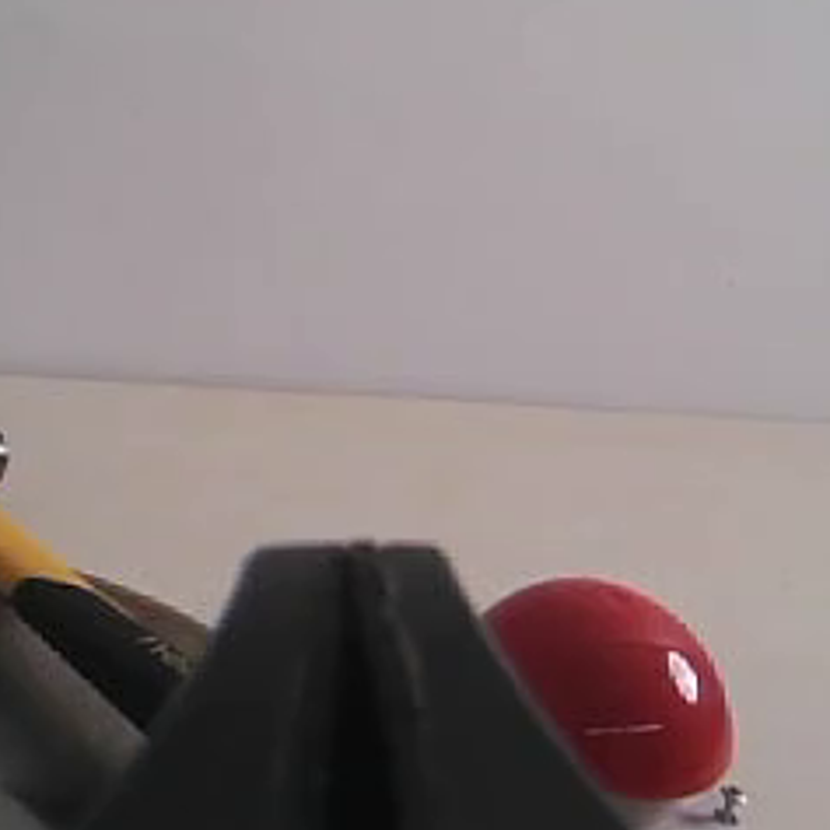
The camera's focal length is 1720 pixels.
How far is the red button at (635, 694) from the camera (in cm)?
50.5
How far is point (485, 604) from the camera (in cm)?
67.9
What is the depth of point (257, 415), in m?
0.790
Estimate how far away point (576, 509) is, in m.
0.792
